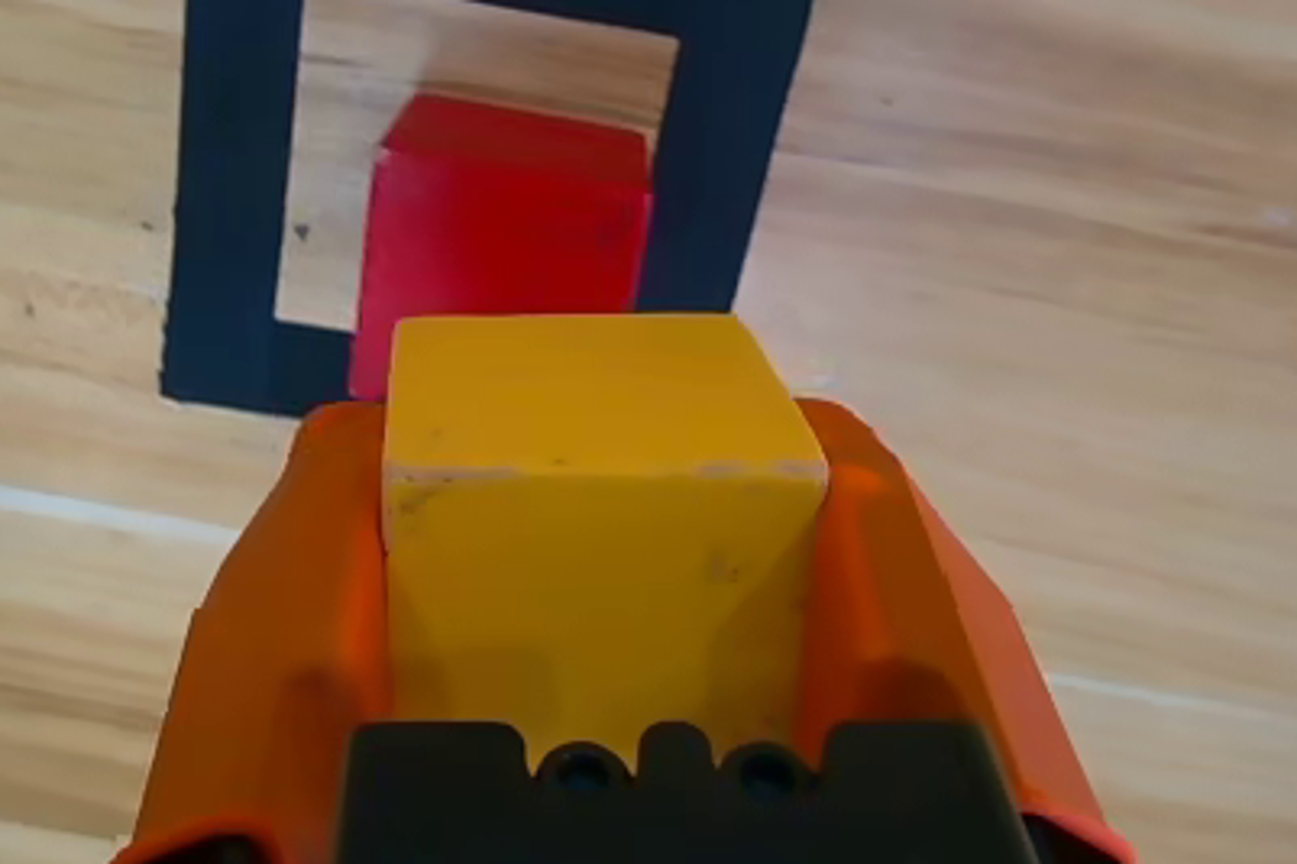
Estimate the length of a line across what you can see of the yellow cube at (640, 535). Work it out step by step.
True span ~ 4.1 cm
Edges: (386, 540), (810, 533)
Span in pixels = sqrt((810 - 386)**2 + (540 - 533)**2) = 424 px
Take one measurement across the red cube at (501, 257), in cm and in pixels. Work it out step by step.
True span ~ 3.9 cm
Edges: (367, 242), (637, 273)
Span in pixels = sqrt((637 - 367)**2 + (273 - 242)**2) = 272 px
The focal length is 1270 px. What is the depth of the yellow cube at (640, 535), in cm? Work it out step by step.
Distance = focal length * true span / span in pixels = 1270 * 4.1 / 424 = 12.3 cm
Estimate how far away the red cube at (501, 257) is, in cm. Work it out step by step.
Distance = focal length * true span / span in pixels = 1270 * 3.9 / 272 = 18.2 cm
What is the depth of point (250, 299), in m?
0.233
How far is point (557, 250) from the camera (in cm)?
18.2
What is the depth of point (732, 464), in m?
0.121
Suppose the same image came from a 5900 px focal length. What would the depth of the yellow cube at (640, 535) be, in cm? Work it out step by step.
Distance = focal length * true span / span in pixels = 5900 * 4.1 / 424 = 57.1 cm
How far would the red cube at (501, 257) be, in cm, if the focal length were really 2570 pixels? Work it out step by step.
Distance = focal length * true span / span in pixels = 2570 * 3.9 / 272 = 36.8 cm
